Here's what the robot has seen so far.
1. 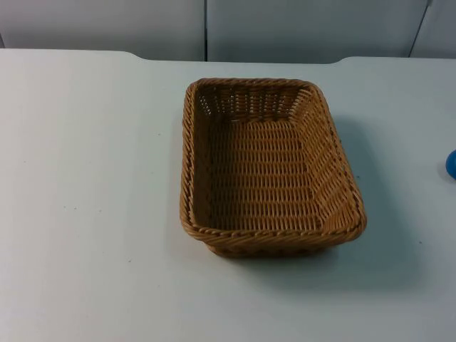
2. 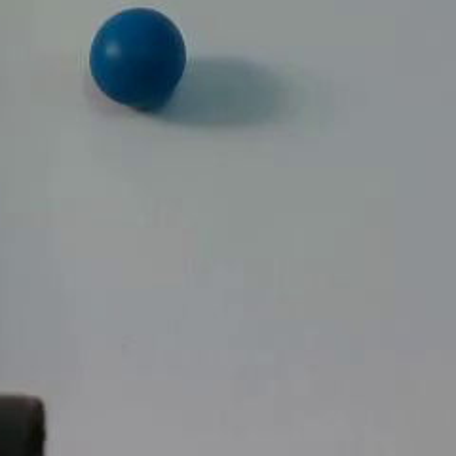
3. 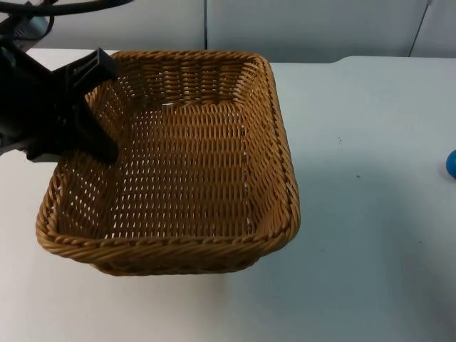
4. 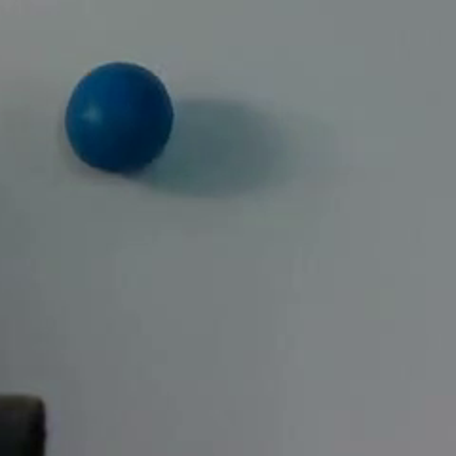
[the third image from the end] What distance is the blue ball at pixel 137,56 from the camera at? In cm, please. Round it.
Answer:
approx. 50 centimetres
